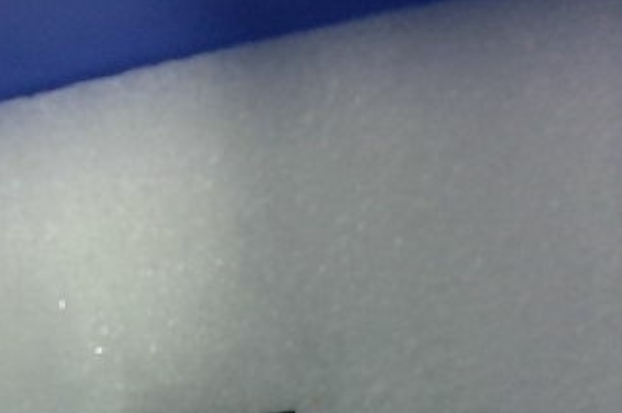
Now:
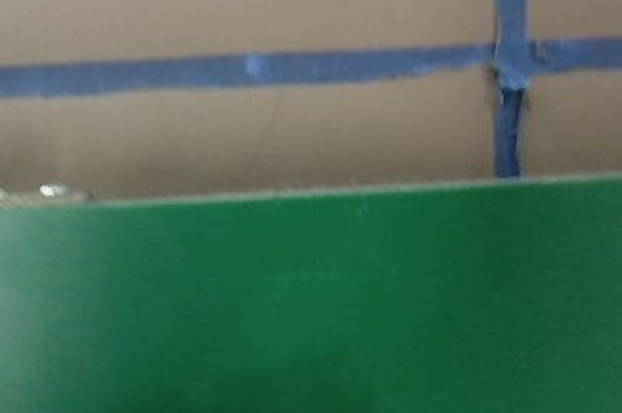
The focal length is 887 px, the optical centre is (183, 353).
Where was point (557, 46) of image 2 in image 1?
out of view
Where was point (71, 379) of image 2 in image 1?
out of view
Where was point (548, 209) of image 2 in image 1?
out of view
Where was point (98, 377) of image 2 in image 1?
out of view
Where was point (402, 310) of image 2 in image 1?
out of view
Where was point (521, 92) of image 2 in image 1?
out of view
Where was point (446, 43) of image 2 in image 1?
out of view
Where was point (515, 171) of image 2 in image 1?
out of view
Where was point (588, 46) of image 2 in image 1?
out of view
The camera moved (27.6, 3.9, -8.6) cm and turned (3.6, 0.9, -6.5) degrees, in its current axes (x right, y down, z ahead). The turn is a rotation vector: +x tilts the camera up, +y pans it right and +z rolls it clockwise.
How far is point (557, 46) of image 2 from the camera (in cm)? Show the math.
Same point in image 1: out of view, so can't triangulate
Estimated depth: about 27.4 cm
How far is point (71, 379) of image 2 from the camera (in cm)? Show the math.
Same point in image 1: out of view, so can't triangulate
Estimated depth: about 20.9 cm
